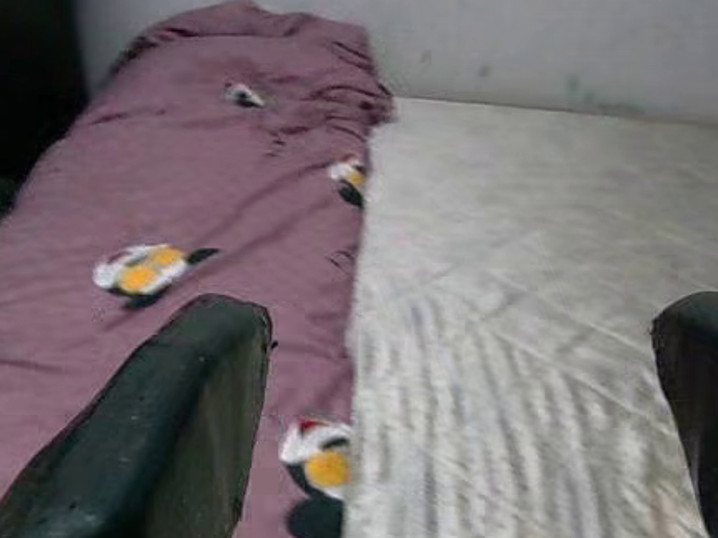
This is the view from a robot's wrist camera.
Input: Check if the spot at pixel 453,508 is closer to camera than the spot at pixel 407,269. Return a boolean.
Output: True
Input: How long would a straight line from the spot at pixel 282,503 to the spot at pixel 355,137 be? In inches, please.
Output: 26.3
Input: What's the camera's distance to the spot at pixel 282,503? In inches, please.
Output: 20.1
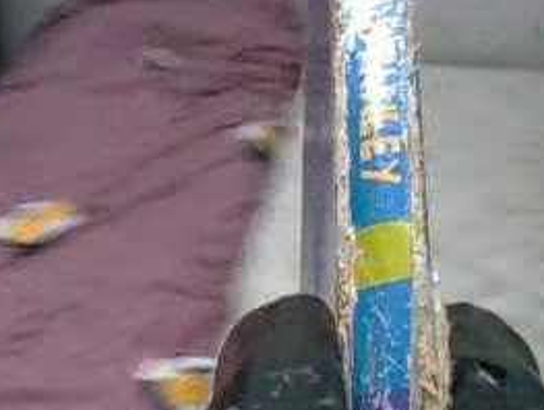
Input: Check if the spot at pixel 3,342 is closer to camera than the spot at pixel 427,344. Return a boolean.
Output: False
Input: How long would a straight line from the spot at pixel 234,235 to the spot at pixel 389,123 be? In inches, please.
Output: 31.9
Input: What's the camera's distance to the spot at pixel 497,261? In inches, please.
Output: 33.8
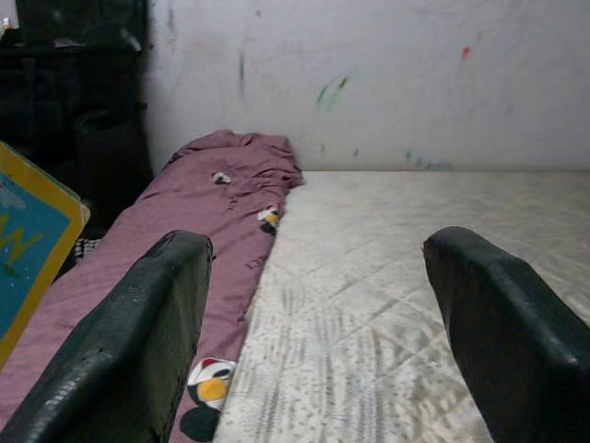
Input: Check if the spot at pixel 210,172 is closer to camera than the spot at pixel 357,359. Return a boolean.
Output: False
Input: How long would a straight line from the spot at pixel 171,25 to the spot at pixel 154,18 be? In inches, please.
Output: 2.3
Input: What's the camera's distance to the spot at pixel 171,25? In inches, please.
Output: 46.7
